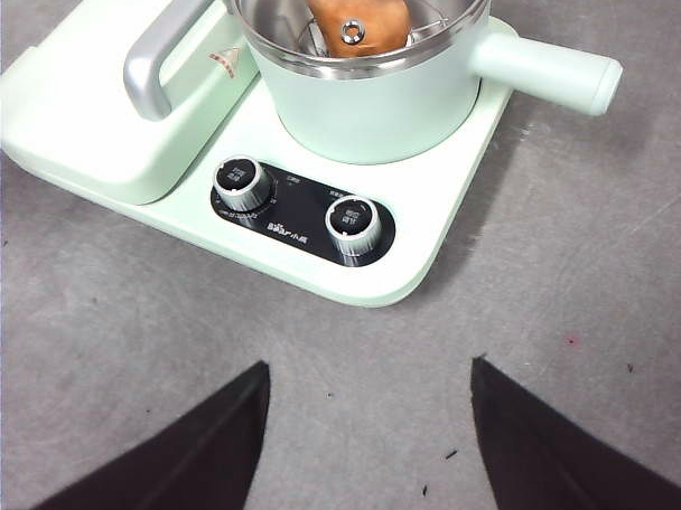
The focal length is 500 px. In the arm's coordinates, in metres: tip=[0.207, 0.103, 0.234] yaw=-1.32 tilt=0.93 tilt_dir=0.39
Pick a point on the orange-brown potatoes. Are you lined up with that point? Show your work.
Orange-brown potatoes: at (353, 16)
Going straight down, the gripper lands at: (428, 489)
Gap right in the picture ≈ -0.022 m
Gap up in the picture ≈ 0.241 m
Picture right, in the arm's axes = (cos(yaw), sin(yaw)) = (cos(-1.32), sin(-1.32)) = (0.248, -0.969)
Picture up, in the arm's axes = (-sin(yaw), cos(yaw)) = (0.969, 0.248)
Move = gap right × picture right + gap up × picture up = -0.022 × (0.248, -0.969) + 0.241 × (0.969, 0.248) = (0.228, 0.081) m
Goal = tip + move = (0.207, 0.103) + (0.228, 0.081) = (0.435, 0.184) m
Distance to move = √(0.228² + 0.081²) = 0.242 m
Lined up (within 0.02 m)? 0.242 ≥ 0.02, so no
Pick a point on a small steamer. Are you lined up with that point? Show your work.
Small steamer: at (381, 101)
Going straight down, the gripper lands at: (428, 489)
Gap right in the picture ≈ -0.009 m
Gap up in the picture ≈ 0.191 m
Picture right, in the arm's axes = (cos(yaw), sin(yaw)) = (cos(-1.32), sin(-1.32)) = (0.248, -0.969)
Picture up, in the arm's axes = (-sin(yaw), cos(yaw)) = (0.969, 0.248)
Move = gap right × picture right + gap up × picture up = -0.009 × (0.248, -0.969) + 0.191 × (0.969, 0.248) = (0.183, 0.056) m
Goal = tip + move = (0.207, 0.103) + (0.183, 0.056) = (0.390, 0.159) m
Distance to move = √(0.183² + 0.056²) = 0.191 m
Lined up (within 0.02 m)? 0.191 ≥ 0.02, so no
